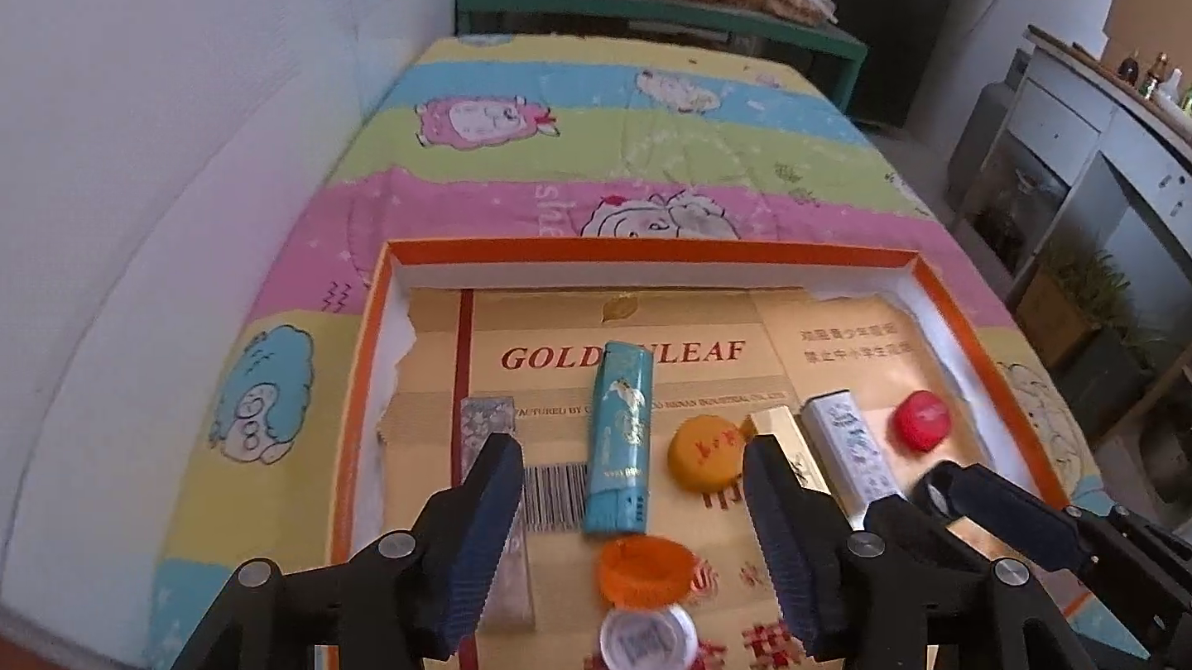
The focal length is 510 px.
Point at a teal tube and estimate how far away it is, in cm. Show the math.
Pixel: (625, 379)
Opposite edges: (591, 436), (649, 440)
Apparent size = √((649 − 591)² + (440 − 436)²) = 58 px
Actual size ≈ 2.1 cm
Depth = focal length × actual size / apparent size = 510 × 2.1 / 58 = 18.5 cm
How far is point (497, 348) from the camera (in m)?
0.222
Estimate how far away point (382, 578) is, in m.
0.066
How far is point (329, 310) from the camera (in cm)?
22.2
